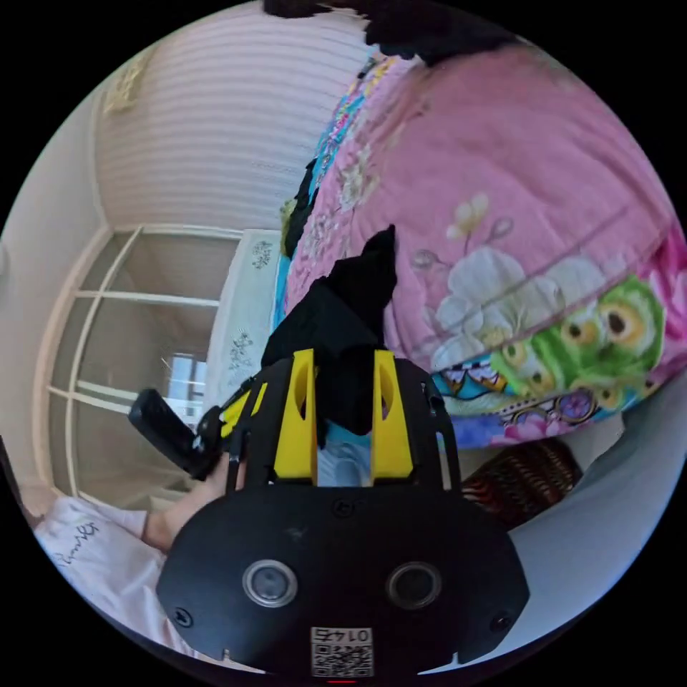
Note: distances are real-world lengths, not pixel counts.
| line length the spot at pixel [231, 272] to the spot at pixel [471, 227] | 207.9cm |
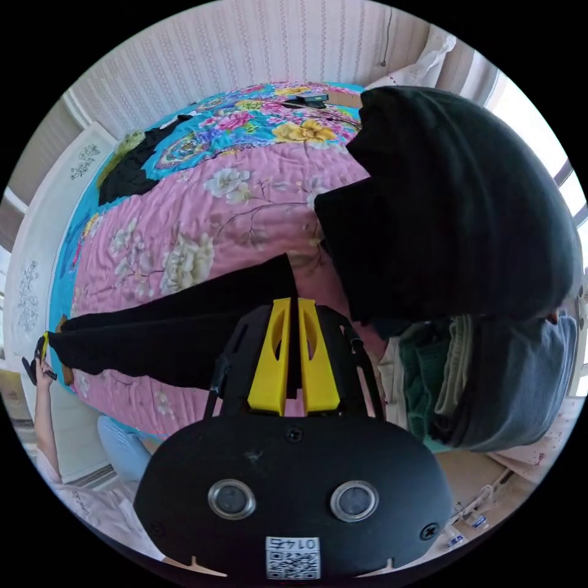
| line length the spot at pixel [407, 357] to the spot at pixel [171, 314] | 50.6cm |
